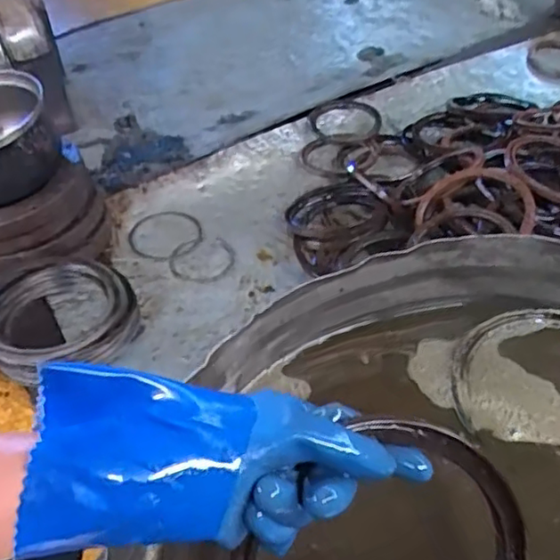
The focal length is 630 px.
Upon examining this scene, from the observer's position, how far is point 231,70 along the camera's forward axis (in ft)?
5.188

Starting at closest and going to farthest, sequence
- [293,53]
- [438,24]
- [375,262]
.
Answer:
[375,262] → [293,53] → [438,24]

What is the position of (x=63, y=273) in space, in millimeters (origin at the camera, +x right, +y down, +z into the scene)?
(-332, -9, 976)

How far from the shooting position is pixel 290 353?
1.883 ft

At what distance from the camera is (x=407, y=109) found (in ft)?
4.612

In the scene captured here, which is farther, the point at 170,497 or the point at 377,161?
the point at 377,161

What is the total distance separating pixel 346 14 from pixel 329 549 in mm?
1734

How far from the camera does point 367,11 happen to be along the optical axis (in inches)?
75.24

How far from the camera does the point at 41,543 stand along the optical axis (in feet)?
1.045

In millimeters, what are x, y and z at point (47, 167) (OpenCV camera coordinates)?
(-360, -174, 988)

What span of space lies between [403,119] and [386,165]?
0.586 ft

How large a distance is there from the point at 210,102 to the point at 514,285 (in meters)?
1.068

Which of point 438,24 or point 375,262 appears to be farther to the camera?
point 438,24

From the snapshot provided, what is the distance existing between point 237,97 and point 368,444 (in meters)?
1.263

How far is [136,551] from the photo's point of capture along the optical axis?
0.452 meters

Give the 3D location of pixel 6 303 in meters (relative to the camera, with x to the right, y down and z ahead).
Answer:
(-0.414, 0.035, 0.964)

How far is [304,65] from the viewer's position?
164.3cm

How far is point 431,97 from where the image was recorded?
143.3cm

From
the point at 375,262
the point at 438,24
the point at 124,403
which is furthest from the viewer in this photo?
the point at 438,24

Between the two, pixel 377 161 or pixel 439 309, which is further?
pixel 377 161

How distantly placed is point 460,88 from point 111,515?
138.1cm

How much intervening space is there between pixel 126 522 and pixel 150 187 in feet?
2.984

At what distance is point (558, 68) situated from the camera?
1572mm
